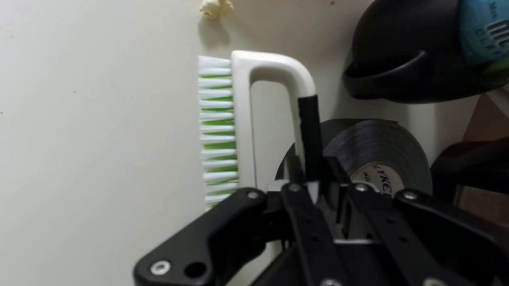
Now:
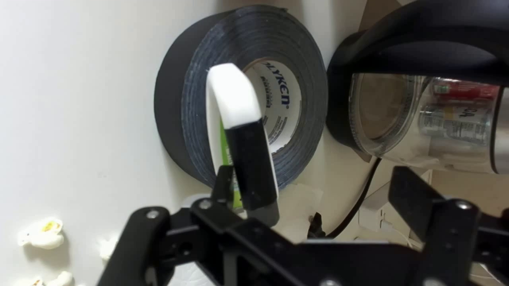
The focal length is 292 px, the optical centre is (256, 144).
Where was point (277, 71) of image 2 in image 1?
[382, 171]
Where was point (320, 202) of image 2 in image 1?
out of view
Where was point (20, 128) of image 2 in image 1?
[177, 192]
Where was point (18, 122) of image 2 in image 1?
[178, 187]
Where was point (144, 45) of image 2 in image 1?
[274, 139]
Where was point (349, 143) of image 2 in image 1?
hidden
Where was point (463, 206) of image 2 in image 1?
on the gripper
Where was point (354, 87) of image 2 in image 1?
[458, 197]
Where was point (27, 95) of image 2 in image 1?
[188, 169]
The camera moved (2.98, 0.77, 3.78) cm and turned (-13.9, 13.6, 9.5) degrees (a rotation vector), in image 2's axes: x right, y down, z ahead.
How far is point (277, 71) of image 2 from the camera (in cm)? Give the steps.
Same point in image 1: (382, 171)
Lens distortion: small
Corrected for the turn = (382, 171) rotated by (13.9, -13.6, -9.5) degrees = (304, 86)
Disparity in x = 304 - 277 = 27 px
Pixels from centre = 304 - 256 = 48 px
Depth = (focal length × move right - pixels from centre × move ahead) / disparity = (292 × 2.98 - 48 × 3.78) / 27 = (870.16 - 181.44) / 27 = 688.72 / 27 = 25.5 cm
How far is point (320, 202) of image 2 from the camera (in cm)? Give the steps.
Same point in image 1: out of view, so can't triangulate
Estimated depth ≈ 39.7 cm
